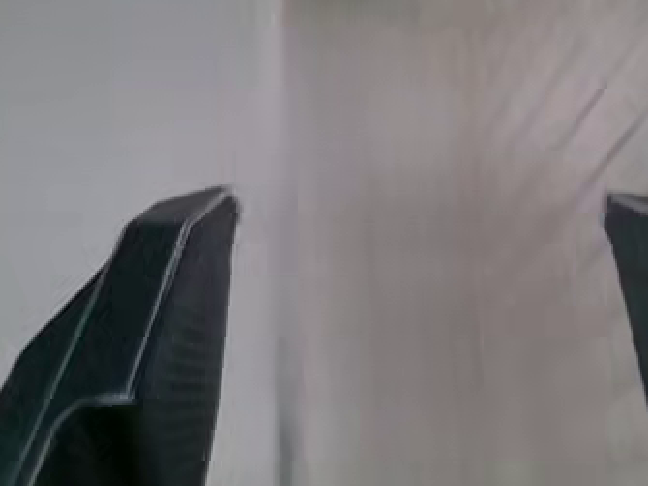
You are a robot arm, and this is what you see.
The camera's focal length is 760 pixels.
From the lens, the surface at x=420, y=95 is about 26.8 centimetres away.
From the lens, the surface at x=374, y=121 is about 26.2 centimetres away.
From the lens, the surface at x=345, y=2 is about 27.9 centimetres away.
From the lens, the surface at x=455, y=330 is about 23.6 centimetres away.
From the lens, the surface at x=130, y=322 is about 6.8 centimetres away.
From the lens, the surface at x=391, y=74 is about 27.0 centimetres away.
